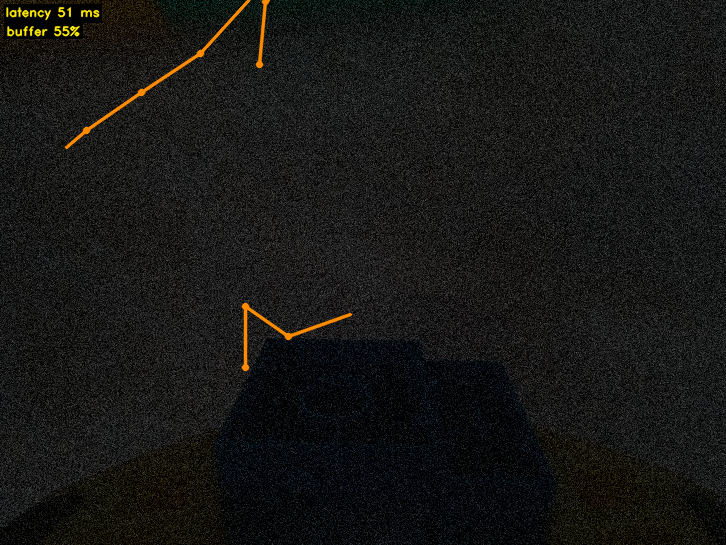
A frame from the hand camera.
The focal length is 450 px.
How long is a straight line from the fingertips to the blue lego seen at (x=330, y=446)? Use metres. approximately 0.035 m
